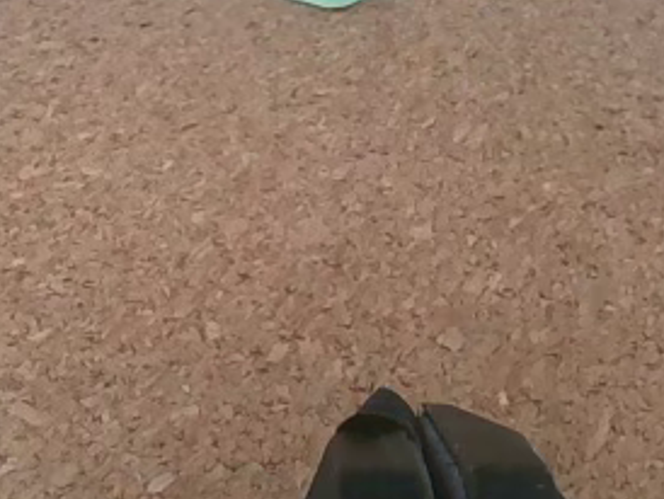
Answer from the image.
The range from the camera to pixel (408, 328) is 12.3cm.
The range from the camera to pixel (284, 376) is 11.7cm.
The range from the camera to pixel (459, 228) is 13.9cm.
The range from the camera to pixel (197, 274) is 13.1cm.
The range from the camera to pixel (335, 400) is 11.4cm.
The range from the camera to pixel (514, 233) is 13.8cm.
